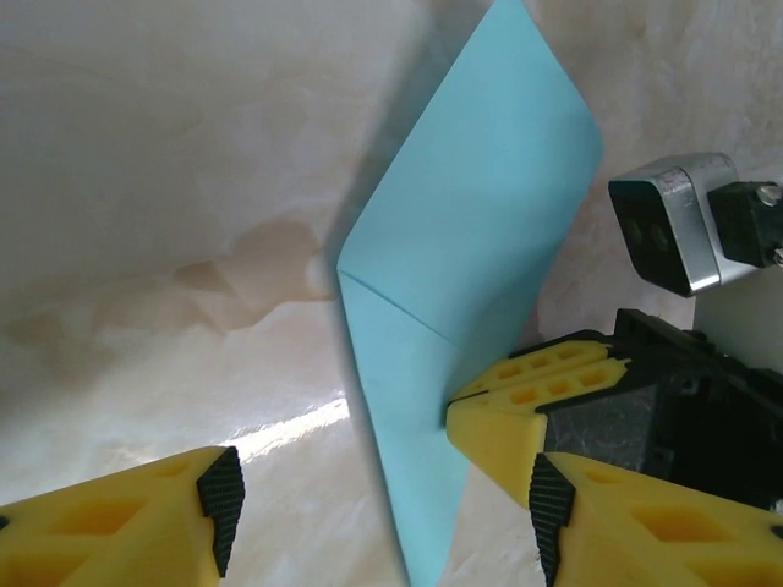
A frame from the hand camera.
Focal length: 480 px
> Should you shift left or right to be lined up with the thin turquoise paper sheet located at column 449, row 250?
right
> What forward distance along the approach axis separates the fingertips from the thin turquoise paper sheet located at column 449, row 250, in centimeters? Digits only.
8.9
